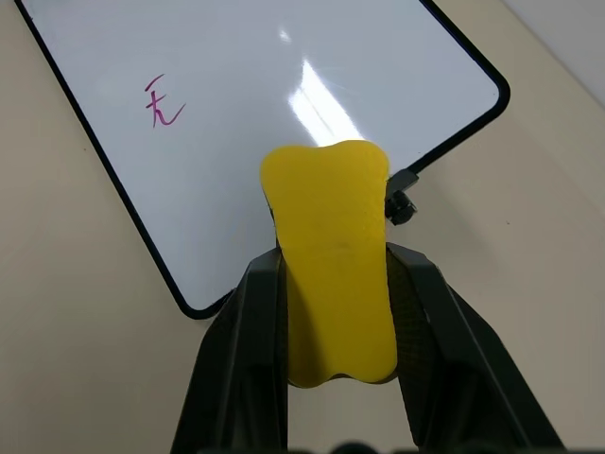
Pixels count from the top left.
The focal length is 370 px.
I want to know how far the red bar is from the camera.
no red bar in view
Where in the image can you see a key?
not in frame
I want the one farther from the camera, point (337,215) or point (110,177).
point (110,177)
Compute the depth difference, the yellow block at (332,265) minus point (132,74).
-135 mm
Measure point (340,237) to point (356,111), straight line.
123 mm
